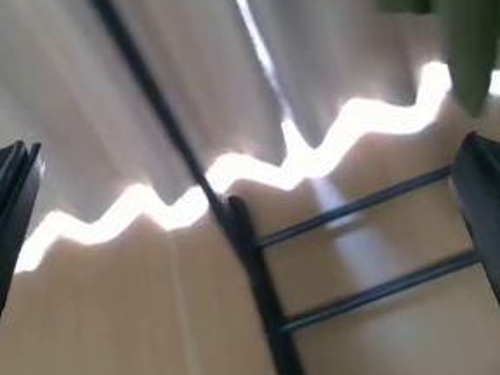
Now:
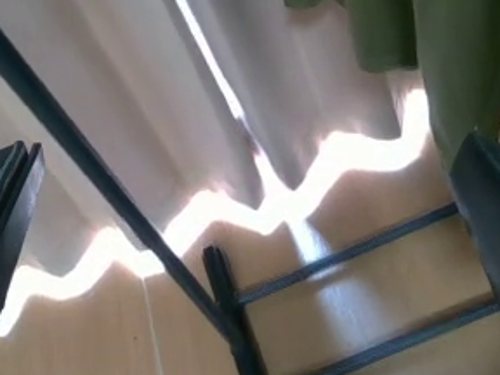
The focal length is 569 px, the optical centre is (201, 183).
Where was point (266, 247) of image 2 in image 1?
[286, 198]
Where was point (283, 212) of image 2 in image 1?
[304, 169]
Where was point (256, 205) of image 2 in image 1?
[278, 163]
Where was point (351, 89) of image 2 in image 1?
[372, 52]
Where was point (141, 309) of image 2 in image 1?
[166, 257]
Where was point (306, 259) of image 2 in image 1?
[324, 208]
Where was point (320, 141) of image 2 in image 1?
[340, 104]
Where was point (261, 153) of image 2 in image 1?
[286, 112]
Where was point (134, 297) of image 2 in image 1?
[159, 246]
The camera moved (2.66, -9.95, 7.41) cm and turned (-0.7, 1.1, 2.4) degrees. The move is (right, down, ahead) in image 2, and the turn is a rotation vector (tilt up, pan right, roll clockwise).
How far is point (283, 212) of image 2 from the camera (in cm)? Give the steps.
Same point in image 1: (304, 169)
Lens distortion: small
With the camera's turn undone = (304, 169) rotated by (0.7, -1.1, -2.4) degrees = (292, 158)
Shift in y = 158 − 212 = -54 px
Pixels from centre = 158 − 183 = -25 px
Depth = (focal length × move down − pixels from centre × move ahead) ÷ shift = (569 × (-9.95) − (-25) × 7.41) ÷ (-54) = (-5661.55 − (-185.25)) ÷ (-54) = -5476.3 ÷ (-54) = 101.4 cm
